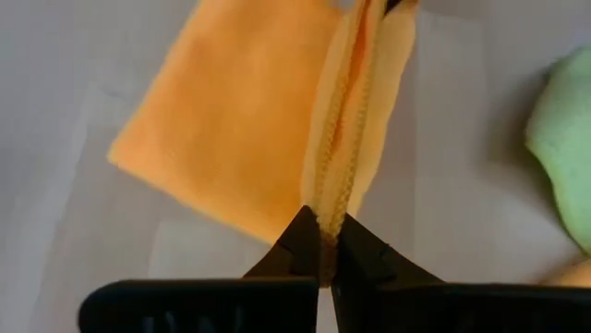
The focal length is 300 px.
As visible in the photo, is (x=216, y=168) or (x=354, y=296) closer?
(x=354, y=296)

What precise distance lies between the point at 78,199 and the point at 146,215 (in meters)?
0.036

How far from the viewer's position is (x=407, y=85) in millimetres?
187

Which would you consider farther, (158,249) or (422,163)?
(422,163)

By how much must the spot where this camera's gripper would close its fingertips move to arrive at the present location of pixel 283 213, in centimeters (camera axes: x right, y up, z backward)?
(-1.8, -0.3, -4.5)

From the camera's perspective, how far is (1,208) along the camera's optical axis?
15.1 centimetres

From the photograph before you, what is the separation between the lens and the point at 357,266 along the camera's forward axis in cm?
6.6

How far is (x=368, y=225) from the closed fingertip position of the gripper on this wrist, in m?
0.065

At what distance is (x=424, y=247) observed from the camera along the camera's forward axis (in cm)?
16.7

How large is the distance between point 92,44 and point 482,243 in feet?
0.835

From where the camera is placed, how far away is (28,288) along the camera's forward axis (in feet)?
0.476

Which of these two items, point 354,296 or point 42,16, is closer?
point 354,296

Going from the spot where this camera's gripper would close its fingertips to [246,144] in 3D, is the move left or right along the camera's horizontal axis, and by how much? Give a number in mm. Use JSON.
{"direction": "left", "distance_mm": 38}

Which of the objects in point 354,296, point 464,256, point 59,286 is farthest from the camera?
point 464,256

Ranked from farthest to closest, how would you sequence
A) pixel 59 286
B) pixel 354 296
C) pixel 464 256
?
pixel 464 256 > pixel 59 286 > pixel 354 296

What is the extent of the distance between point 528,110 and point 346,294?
0.191 m

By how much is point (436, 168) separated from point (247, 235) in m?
0.116

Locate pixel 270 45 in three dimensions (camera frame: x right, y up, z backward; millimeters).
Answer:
(-16, 71, -172)

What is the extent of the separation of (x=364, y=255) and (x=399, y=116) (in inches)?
5.27

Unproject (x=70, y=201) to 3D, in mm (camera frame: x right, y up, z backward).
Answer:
(-119, -17, -155)

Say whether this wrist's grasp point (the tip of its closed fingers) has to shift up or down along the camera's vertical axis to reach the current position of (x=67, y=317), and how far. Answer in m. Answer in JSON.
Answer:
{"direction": "down", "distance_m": 0.053}

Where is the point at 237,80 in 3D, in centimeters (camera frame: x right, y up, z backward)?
(-3.4, 5.0, -16.6)

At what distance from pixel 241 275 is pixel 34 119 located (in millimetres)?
141

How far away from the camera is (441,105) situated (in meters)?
0.186

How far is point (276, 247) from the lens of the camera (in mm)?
73

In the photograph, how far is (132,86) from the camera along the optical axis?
17.1 cm

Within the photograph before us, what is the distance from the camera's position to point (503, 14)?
20.5cm
